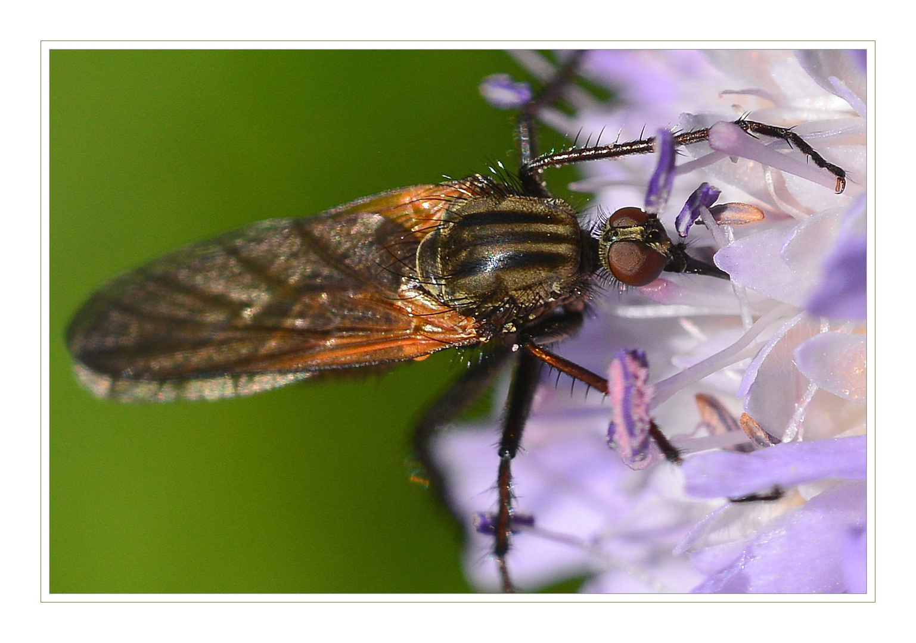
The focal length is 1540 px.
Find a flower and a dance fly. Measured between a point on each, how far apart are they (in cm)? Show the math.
Flower: pixel (708, 347), depth ≈ 2.7 cm
Dance fly: pixel (390, 290), depth ≈ 2.8 cm
Offset in the image plane ≈ 0.6 cm
Depth offset = 2.8 - 2.7 = 0.1 cm
Total distance = √(offset in the image plane² + depth offset²) = √(0.6² + 0.1²) = 0.6 cm
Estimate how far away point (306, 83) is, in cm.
3.3
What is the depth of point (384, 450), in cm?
3.5
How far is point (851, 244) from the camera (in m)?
0.022
